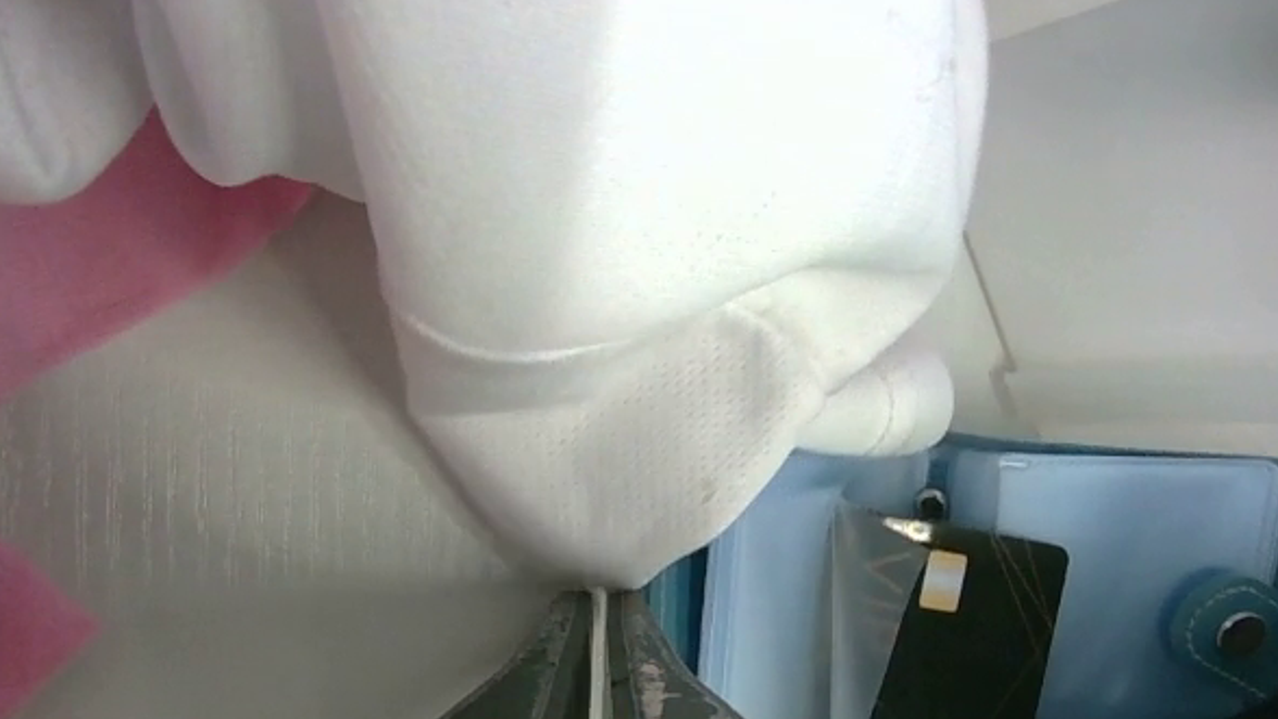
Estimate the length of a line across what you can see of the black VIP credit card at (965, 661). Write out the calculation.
Real size ≈ 2.8 cm
Opposite edges: (889, 653), (1044, 670)
Size in the image = √((1044 - 889)² + (670 - 653)²) = 156 px
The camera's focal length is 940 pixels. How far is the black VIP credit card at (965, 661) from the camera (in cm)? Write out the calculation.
Depth = focal length · real size / size in the image = 940 · 2.8 / 156 = 16.9 cm
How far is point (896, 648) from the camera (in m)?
0.165
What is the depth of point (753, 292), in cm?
11.2
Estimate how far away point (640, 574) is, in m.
0.131
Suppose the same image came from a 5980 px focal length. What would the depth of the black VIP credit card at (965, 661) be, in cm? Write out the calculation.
Depth = focal length · real size / size in the image = 5980 · 2.8 / 156 = 107.3 cm
